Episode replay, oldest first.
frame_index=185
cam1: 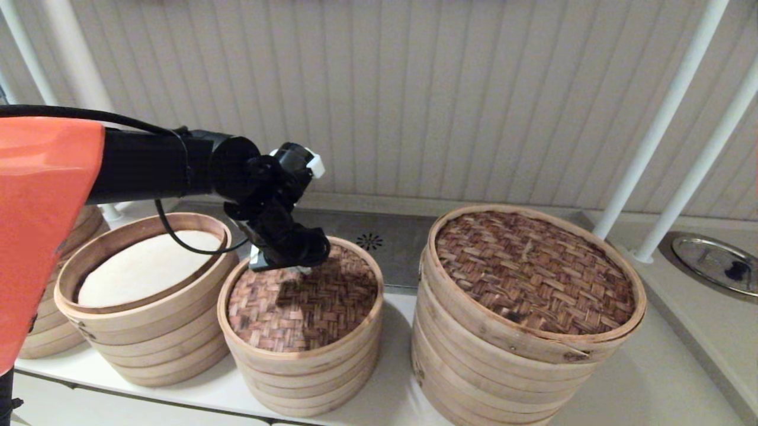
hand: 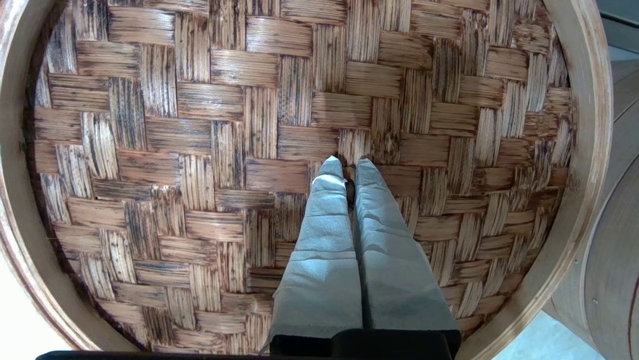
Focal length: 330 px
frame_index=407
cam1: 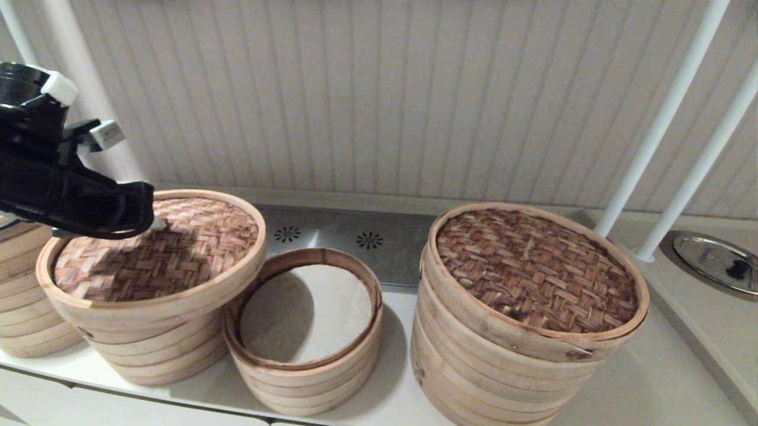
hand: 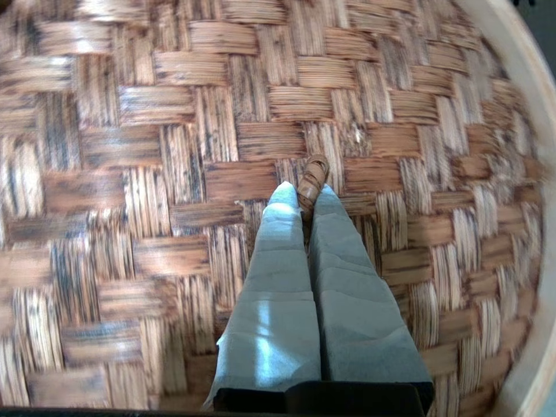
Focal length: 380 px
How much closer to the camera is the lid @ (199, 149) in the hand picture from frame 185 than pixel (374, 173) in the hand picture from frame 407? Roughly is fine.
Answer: 1 inch
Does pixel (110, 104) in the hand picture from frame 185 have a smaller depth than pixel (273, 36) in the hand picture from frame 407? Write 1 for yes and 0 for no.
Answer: 1
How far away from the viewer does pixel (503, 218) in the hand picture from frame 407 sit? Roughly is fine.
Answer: 7 inches
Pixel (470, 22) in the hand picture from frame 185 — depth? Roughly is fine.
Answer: 5 inches
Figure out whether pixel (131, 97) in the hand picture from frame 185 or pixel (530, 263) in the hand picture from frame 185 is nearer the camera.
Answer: pixel (131, 97) in the hand picture from frame 185
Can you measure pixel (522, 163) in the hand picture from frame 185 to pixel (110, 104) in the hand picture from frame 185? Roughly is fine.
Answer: 7 inches
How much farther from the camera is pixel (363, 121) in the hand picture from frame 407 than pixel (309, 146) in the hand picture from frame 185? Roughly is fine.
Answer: 1 inch
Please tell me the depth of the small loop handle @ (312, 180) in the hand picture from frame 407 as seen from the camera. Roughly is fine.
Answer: 6 inches
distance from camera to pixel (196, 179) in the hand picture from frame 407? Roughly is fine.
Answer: 6 inches
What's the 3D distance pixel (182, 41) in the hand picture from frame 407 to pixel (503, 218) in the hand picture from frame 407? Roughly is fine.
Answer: 6 inches
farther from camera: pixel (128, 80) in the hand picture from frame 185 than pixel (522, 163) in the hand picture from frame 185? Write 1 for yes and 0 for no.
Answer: 0
